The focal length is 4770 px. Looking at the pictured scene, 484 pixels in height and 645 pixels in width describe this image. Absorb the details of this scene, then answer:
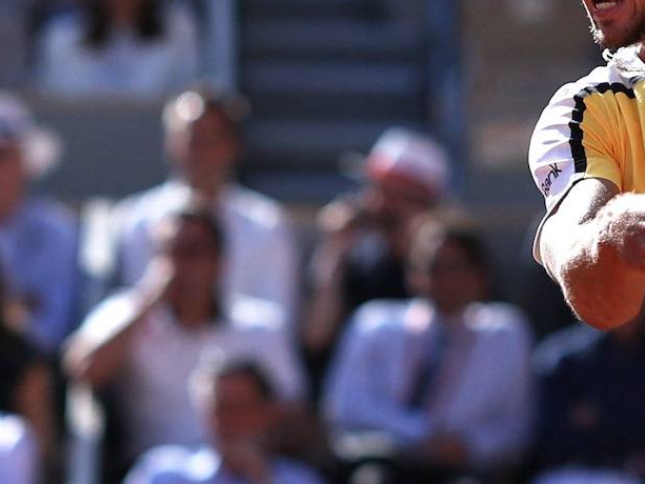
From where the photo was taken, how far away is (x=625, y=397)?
51.9 ft

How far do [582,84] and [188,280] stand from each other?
8.61m

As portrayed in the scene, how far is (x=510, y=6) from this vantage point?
20115mm

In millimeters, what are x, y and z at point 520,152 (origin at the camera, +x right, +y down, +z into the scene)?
(806, -367, 19420)

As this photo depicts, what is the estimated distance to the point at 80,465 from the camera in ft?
52.5

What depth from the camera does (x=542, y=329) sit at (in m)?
17.4

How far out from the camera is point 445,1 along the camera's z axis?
2090 centimetres

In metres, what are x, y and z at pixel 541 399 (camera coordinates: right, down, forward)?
(0.73, 0.53, 15.94)

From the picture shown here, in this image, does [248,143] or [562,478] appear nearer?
[562,478]

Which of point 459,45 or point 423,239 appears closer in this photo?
point 423,239

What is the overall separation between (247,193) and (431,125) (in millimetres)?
1029

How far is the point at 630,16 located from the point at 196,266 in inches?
352

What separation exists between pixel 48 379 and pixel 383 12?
650cm

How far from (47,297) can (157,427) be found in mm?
1258

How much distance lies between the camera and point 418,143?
17.5 metres

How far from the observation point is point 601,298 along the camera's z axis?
6.83 m

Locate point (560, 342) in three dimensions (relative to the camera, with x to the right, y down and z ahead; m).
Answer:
(0.82, 0.35, 16.38)

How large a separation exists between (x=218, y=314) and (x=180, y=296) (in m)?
0.17

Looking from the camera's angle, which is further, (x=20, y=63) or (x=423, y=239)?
(x=20, y=63)

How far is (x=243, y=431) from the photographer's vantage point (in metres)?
15.2

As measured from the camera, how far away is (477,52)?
20106 millimetres
